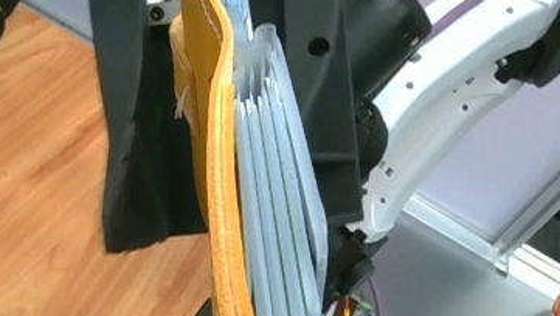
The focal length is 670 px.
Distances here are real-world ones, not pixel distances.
line length pixel [75, 206] to pixel [283, 106]: 627 millimeters
distance camera to pixel [390, 54]: 339 millimeters
pixel [283, 106] or pixel [30, 28] nearer camera: pixel [283, 106]
pixel [75, 206] distance to camera: 704 millimeters
distance from pixel [61, 223] to pixel [390, 54]: 455 millimeters
